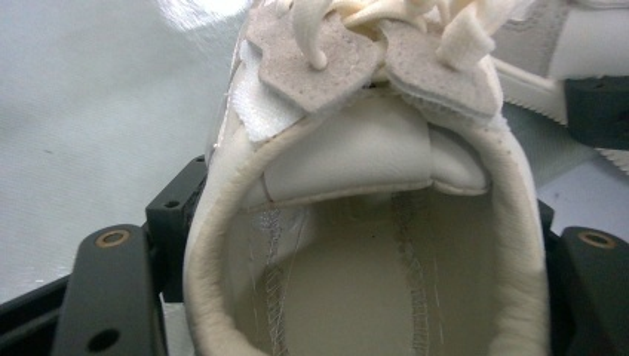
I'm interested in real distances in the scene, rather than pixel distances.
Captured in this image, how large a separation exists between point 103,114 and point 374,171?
0.441 ft

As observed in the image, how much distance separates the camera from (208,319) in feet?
0.212

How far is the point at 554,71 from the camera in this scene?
0.420 feet

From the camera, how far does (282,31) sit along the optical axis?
0.223 ft

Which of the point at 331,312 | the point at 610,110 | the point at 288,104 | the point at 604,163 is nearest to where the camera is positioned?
the point at 288,104

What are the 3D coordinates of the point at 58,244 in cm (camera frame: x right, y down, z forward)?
(-9.7, 2.5, 12.2)

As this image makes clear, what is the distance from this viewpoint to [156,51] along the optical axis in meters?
0.157

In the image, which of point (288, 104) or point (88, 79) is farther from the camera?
point (88, 79)

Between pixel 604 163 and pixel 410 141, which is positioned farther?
pixel 604 163

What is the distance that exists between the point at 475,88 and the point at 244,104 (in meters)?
0.045

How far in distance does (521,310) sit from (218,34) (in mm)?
166

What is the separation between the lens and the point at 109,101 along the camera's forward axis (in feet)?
0.478

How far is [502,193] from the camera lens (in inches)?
2.60

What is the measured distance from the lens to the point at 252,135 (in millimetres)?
62

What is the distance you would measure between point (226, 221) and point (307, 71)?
34 millimetres

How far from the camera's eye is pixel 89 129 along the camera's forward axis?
140 millimetres

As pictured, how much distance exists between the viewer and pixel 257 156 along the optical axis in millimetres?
62

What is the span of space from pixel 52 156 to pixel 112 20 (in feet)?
0.257

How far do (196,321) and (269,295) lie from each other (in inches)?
1.22

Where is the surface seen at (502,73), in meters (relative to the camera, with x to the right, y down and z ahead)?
(0.080, -0.044, 0.134)

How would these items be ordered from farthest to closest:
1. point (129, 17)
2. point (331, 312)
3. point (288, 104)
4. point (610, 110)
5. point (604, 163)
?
point (129, 17)
point (604, 163)
point (610, 110)
point (331, 312)
point (288, 104)

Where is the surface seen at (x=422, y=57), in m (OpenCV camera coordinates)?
(0.021, -0.023, 0.061)
